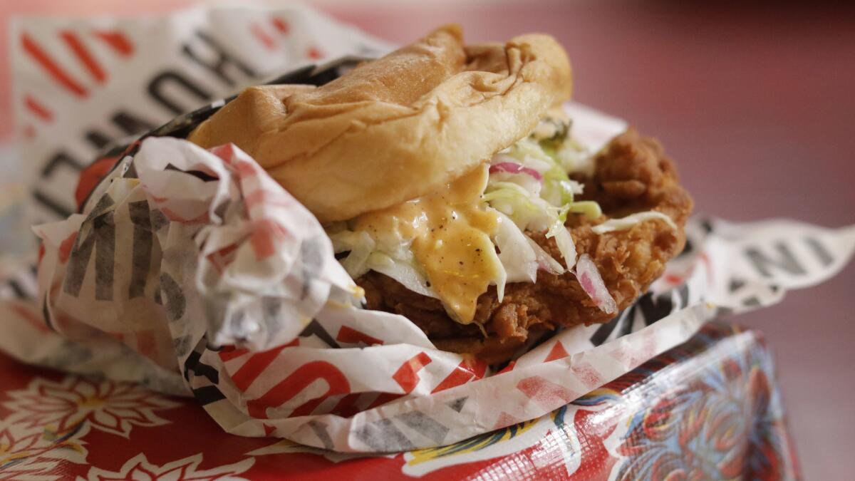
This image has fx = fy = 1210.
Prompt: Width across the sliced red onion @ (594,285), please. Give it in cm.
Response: The physical width of the sliced red onion @ (594,285) comes out to 0.6 centimeters.

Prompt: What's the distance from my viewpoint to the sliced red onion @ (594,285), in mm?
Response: From where the picture was taken, the sliced red onion @ (594,285) is about 342 millimeters away.

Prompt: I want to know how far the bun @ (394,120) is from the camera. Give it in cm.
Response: The bun @ (394,120) appears at a camera distance of 31.8 centimeters.

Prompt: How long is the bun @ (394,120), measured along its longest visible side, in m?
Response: At its longest, the bun @ (394,120) measures roughly 0.103 meters.

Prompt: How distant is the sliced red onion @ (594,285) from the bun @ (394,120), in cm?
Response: The Euclidean distance from the bun @ (394,120) to the sliced red onion @ (594,285) measures 7.5 centimeters.

